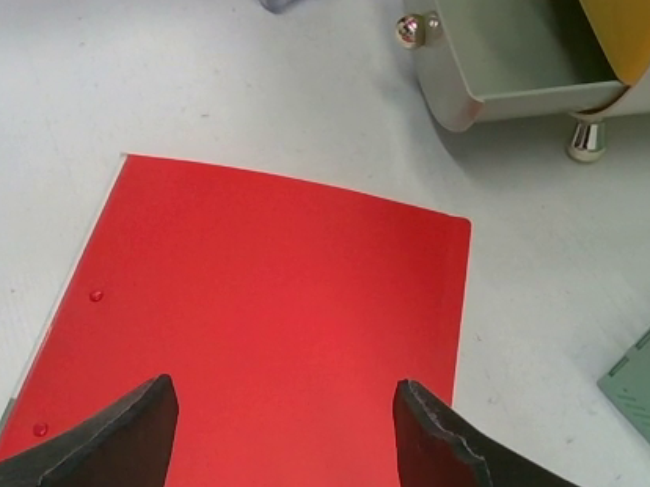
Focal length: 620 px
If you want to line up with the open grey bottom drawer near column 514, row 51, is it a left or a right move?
Easy: right.
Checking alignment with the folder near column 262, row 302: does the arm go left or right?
It's left for the folder near column 262, row 302.
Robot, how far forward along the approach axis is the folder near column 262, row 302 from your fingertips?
0.171 metres forward.
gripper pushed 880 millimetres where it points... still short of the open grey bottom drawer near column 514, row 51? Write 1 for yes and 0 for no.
0
